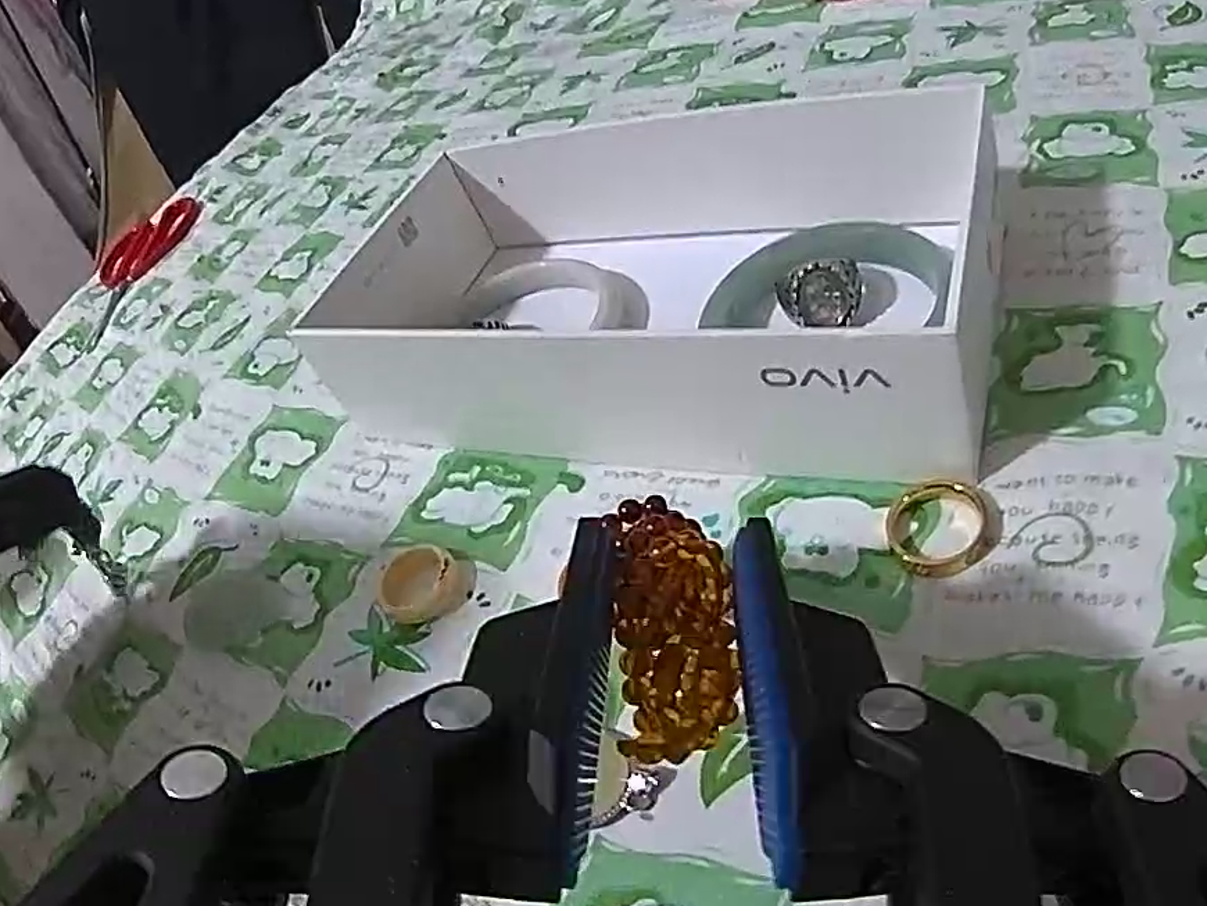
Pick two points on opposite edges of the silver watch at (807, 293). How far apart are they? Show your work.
Physical size ≈ 2.4 cm
Edges: (776, 293), (865, 293)
Size in the image = 865 - 776 = 89 px
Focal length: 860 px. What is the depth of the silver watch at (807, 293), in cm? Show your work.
Depth = focal length * physical size / size in the image = 860 * 2.4 / 89 = 23.2 cm
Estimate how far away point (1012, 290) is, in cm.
21.1
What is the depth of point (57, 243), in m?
2.240
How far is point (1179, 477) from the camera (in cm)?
15.2
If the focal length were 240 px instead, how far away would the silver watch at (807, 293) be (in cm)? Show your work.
Depth = focal length * physical size / size in the image = 240 * 2.4 / 89 = 6.5 cm
